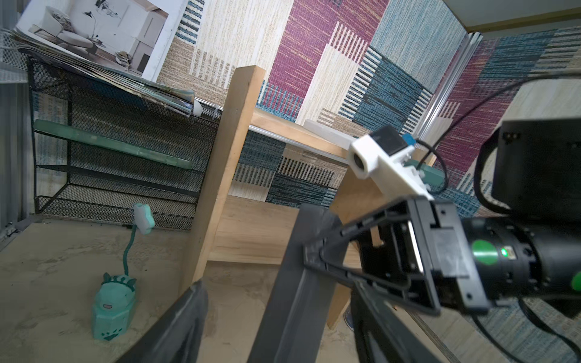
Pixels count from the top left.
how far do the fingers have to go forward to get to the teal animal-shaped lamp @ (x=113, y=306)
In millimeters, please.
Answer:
147 millimeters
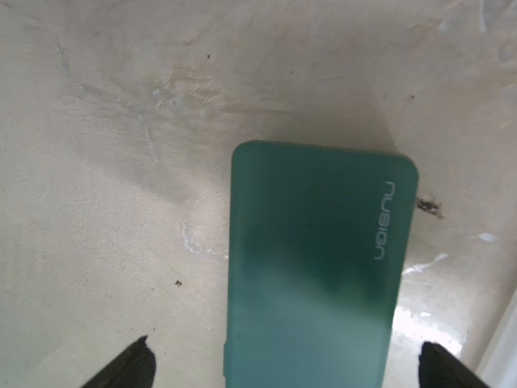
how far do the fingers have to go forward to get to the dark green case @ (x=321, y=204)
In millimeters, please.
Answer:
25 millimeters
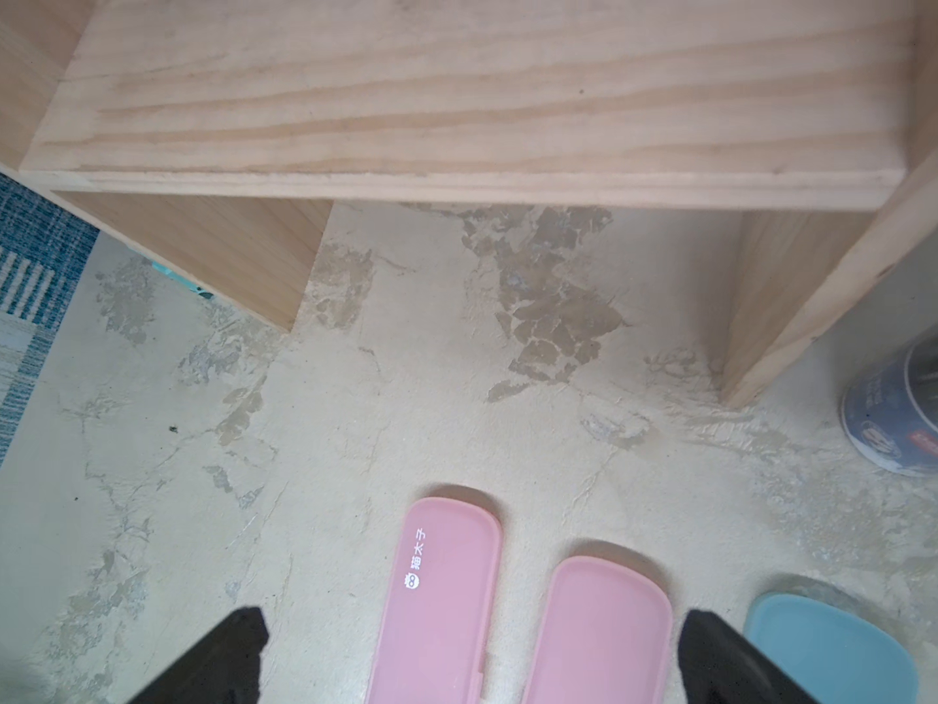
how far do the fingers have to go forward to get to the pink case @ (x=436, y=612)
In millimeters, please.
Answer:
146 millimeters
